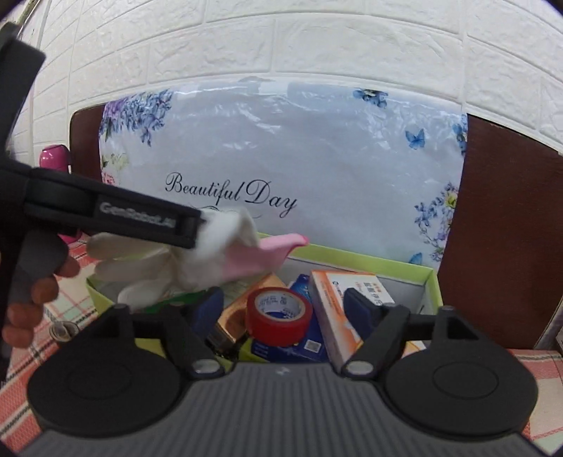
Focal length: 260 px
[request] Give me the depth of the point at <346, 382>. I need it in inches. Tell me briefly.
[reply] Looks like 2.0 inches.
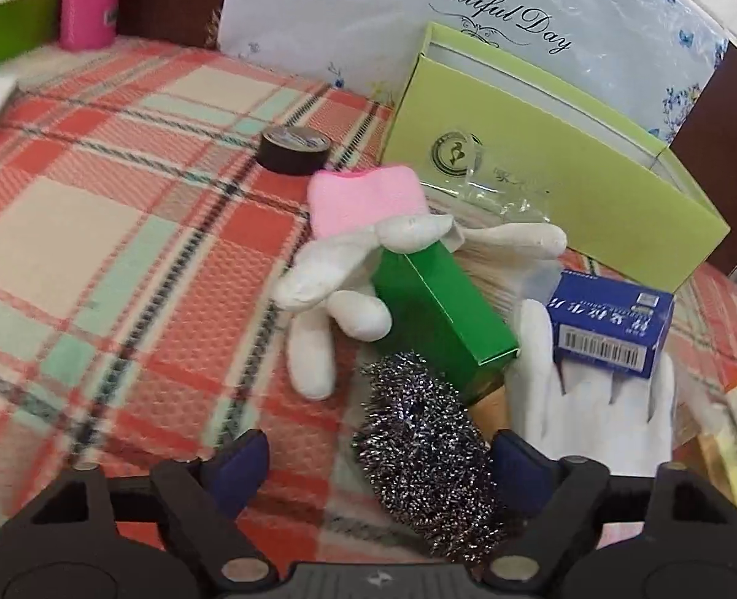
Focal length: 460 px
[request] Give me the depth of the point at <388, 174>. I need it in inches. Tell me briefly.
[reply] Looks like 10.0 inches.
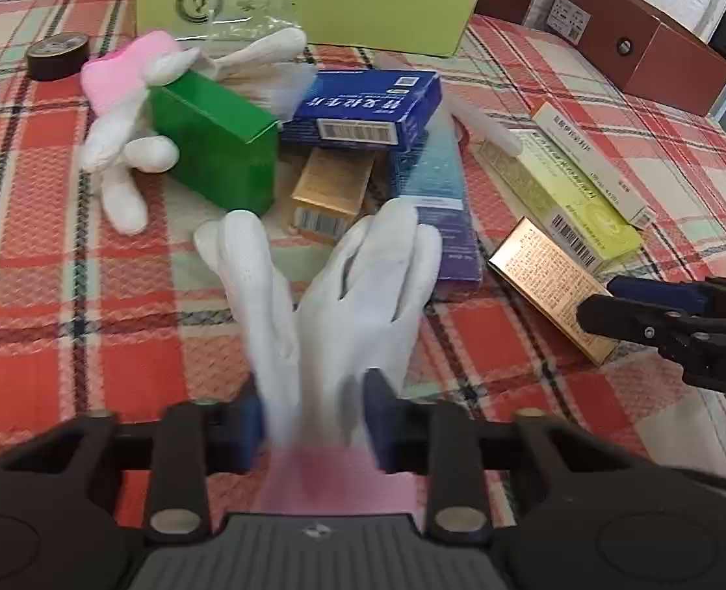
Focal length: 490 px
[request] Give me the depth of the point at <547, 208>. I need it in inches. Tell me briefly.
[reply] Looks like 11.4 inches.
